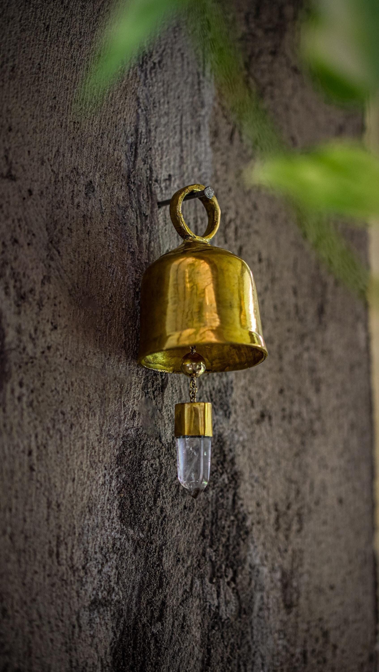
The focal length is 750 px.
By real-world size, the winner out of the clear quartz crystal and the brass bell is the brass bell.
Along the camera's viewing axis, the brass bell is 30.8 centimetres out.
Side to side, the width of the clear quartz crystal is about 1.4 centimetres.
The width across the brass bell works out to 5.0 centimetres.
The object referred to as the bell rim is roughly 5.8 centimetres long.
